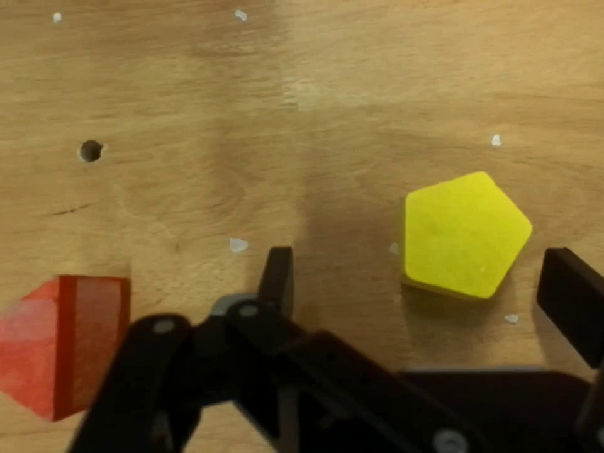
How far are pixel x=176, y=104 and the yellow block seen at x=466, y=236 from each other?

They're about 5.3 in apart.

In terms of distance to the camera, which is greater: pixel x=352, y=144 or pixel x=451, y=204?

Pixel x=352, y=144 is further.

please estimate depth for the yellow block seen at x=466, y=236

Depth: 5.4 in.

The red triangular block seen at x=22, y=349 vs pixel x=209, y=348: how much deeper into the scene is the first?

Just about 1.7 in.

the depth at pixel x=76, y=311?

6.3 in.

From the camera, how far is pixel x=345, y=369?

It's 3.4 in away.

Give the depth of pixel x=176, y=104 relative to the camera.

Somewhere near 8.0 in.

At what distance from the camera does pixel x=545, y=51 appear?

Somewhere near 7.2 in.

